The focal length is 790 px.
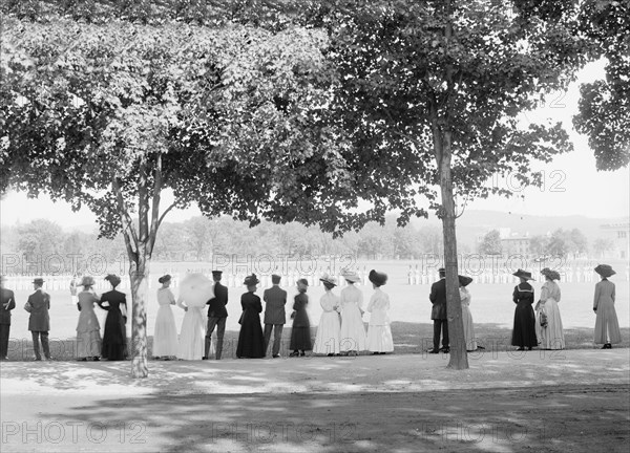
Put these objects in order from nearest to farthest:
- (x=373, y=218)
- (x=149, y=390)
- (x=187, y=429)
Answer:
(x=187, y=429) → (x=149, y=390) → (x=373, y=218)

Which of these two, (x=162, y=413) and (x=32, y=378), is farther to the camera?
(x=32, y=378)

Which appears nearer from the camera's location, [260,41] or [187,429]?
[187,429]

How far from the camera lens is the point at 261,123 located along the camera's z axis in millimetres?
13828

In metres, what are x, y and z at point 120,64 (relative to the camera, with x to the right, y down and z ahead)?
(-3.18, -2.65, 12.98)

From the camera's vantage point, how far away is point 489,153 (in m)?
15.2

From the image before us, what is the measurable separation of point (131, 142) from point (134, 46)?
169 centimetres

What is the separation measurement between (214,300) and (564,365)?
721 centimetres

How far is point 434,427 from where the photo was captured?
9750mm

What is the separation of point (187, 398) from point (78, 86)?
536 centimetres

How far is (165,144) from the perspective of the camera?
43.4 ft

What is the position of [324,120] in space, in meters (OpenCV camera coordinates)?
(0.19, -2.02, 15.03)

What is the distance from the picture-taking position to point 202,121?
1342cm

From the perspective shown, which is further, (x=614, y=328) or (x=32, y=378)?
(x=614, y=328)

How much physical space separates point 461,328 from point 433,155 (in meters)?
3.78

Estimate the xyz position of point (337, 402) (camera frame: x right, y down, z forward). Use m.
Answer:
(0.34, 2.61, 11.79)

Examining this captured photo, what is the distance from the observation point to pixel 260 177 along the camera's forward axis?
14930 mm

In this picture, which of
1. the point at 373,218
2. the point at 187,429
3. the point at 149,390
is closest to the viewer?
the point at 187,429

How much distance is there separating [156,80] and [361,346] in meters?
7.72

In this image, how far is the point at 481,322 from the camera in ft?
86.9

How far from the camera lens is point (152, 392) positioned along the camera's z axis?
12.8 metres

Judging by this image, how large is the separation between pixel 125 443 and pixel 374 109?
867 cm

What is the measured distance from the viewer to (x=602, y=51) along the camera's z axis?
687 inches
